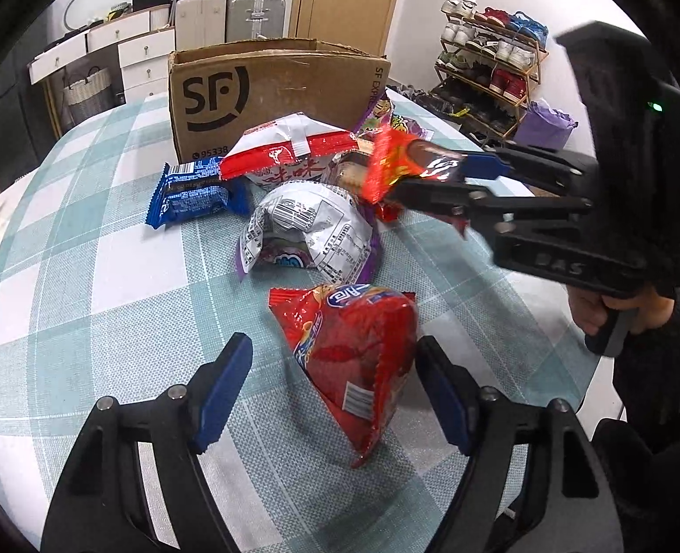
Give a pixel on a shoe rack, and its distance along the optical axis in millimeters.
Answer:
(491,68), 1483 millimeters

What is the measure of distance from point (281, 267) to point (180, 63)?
15.08 inches

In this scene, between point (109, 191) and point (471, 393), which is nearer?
point (471, 393)

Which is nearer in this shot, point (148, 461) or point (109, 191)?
point (148, 461)

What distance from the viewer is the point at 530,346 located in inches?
8.58

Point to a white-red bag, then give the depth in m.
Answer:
[292,157], 0.205 m

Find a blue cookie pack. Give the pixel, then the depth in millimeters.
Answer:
(195,194), 218 millimeters

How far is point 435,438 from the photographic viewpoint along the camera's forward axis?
160 mm

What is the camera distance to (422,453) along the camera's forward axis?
0.153m

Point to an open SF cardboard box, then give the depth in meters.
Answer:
(270, 95), 0.244 meters

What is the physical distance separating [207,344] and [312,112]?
11.06 inches

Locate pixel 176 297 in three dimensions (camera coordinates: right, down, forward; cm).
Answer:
(-13.2, 1.9, 19.0)

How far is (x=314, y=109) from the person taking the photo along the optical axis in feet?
0.936

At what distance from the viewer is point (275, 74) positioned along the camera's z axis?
22.6 cm

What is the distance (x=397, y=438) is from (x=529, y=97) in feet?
7.861

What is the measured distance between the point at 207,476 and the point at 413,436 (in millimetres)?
140

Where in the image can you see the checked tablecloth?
(98,276)

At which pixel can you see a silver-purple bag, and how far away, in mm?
[310,232], 193 mm

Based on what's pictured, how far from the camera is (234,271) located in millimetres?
216

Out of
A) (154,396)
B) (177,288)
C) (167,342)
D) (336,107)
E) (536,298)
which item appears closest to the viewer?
(154,396)

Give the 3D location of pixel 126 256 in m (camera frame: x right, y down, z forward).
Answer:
(-0.204, -0.017, 0.200)

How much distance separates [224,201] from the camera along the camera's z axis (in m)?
0.229

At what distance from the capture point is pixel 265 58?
0.671 ft
